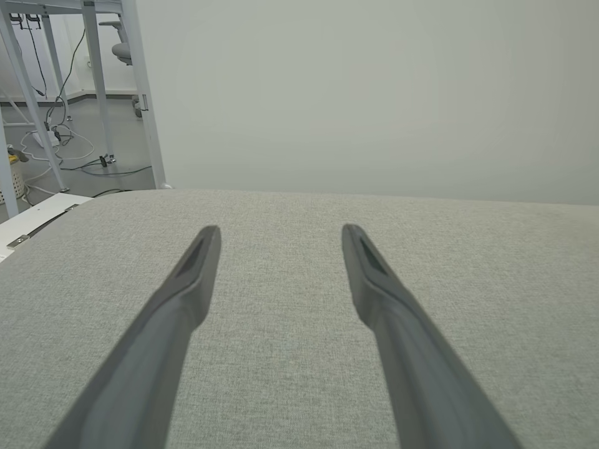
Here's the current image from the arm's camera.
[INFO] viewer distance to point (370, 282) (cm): 8
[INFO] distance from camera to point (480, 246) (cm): 36
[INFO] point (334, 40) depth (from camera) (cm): 55
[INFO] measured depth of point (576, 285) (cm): 31
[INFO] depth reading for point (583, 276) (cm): 33
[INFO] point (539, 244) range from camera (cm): 37
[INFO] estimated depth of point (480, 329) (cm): 26
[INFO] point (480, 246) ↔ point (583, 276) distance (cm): 10
